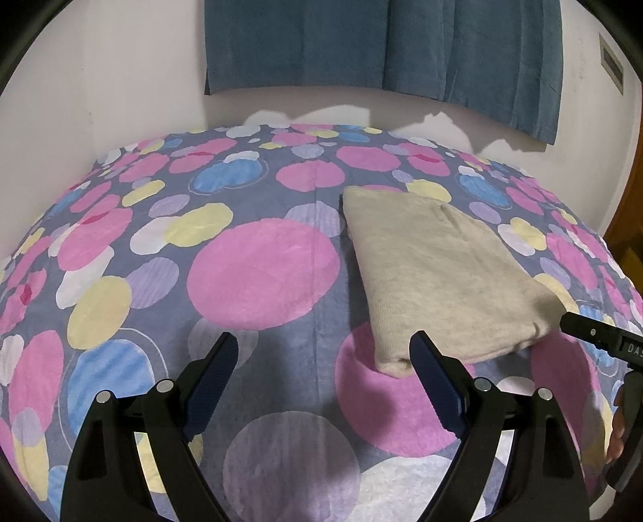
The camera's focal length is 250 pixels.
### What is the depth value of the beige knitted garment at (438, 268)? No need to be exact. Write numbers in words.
one hundred ninety millimetres

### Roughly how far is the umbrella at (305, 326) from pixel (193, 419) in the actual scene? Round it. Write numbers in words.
no umbrella in view

